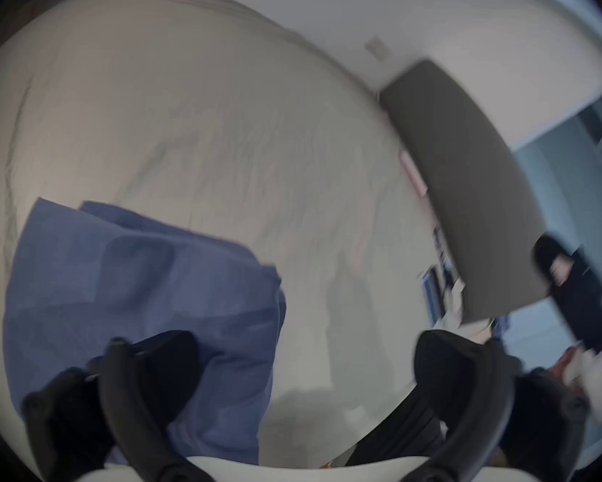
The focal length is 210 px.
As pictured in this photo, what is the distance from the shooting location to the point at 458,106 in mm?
701

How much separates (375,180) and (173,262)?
1.561 ft

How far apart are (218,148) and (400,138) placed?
3.716ft

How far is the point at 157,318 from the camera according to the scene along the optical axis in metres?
0.124

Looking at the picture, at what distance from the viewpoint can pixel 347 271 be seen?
292 millimetres

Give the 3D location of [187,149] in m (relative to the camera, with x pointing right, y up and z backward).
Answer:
(-0.126, 0.100, -0.190)

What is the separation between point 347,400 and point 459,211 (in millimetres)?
910

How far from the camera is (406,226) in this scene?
1.723 feet

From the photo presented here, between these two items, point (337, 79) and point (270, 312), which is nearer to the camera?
point (270, 312)

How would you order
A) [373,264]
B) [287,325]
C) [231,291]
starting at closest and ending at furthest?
1. [231,291]
2. [287,325]
3. [373,264]

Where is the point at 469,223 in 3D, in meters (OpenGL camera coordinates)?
(0.741, 0.071, -0.701)

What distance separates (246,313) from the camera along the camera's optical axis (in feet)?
0.563

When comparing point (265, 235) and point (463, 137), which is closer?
point (265, 235)

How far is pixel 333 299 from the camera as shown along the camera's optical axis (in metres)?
0.258

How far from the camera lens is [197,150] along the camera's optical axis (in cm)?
19.7

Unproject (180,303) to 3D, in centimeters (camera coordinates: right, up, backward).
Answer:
(-9.5, -5.0, -14.0)

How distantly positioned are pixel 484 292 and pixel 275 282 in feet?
2.989

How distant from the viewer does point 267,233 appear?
0.225 meters

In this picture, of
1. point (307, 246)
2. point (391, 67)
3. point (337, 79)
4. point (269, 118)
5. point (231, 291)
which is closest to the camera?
point (231, 291)

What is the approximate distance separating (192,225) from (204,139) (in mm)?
112

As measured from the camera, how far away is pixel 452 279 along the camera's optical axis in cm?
65.7

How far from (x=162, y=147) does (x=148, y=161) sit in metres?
0.024

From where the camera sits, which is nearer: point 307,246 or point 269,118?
point 307,246
